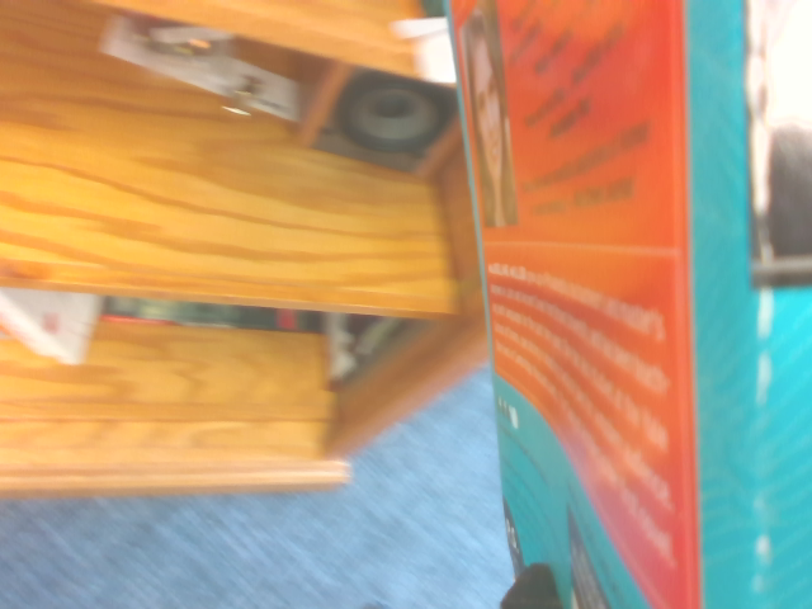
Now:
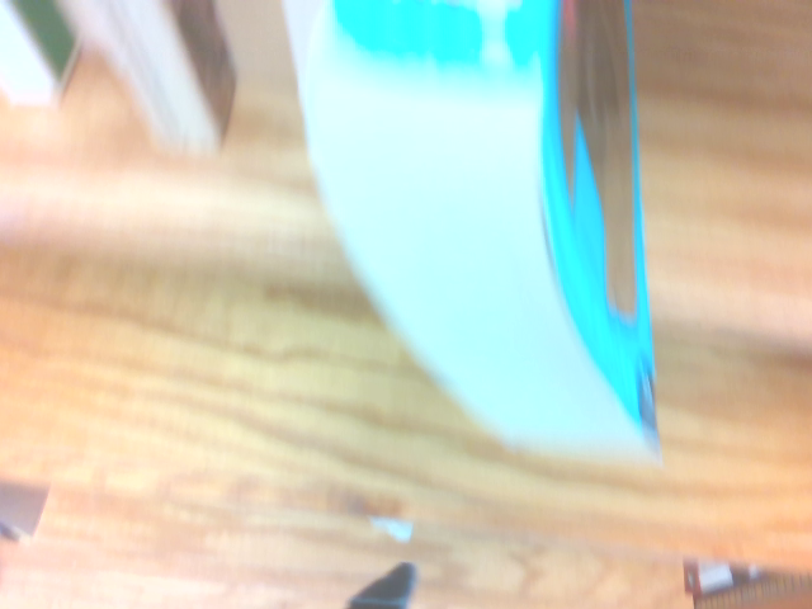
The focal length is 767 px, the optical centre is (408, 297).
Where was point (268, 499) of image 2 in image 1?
out of view
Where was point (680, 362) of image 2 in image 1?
[287, 170]
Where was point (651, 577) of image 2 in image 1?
[296, 379]
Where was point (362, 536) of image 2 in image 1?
[31, 366]
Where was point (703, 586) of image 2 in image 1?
[334, 378]
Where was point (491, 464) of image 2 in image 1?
[131, 241]
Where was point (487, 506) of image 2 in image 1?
[128, 272]
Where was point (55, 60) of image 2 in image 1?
out of view
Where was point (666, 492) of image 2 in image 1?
[274, 260]
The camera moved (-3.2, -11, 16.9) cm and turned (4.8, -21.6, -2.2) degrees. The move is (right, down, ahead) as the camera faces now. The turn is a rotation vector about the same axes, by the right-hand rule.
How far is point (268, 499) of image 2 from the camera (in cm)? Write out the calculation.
Match in image 1: out of view, so can't triangulate
Depth ≈ 50.3 cm
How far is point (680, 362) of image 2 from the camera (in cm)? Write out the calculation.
Match in image 1: (287, 170)
Lens distortion: small
Corrected for the turn = (287, 170) rotated by (-4.8, 21.6, 2.2) degrees = (584, 236)
Parallax in y = 236 − 362 = -126 px
Pixels from centre = 236 − 297 = -61 px
Depth = (focal length × move down − pixels from centre × move ahead) ÷ parallax = (767 × (-11) − (-61) × 16.9) ÷ (-126) = (-8437 − (-1030.9)) ÷ (-126) = -7406.1 ÷ (-126) = 58.8 cm
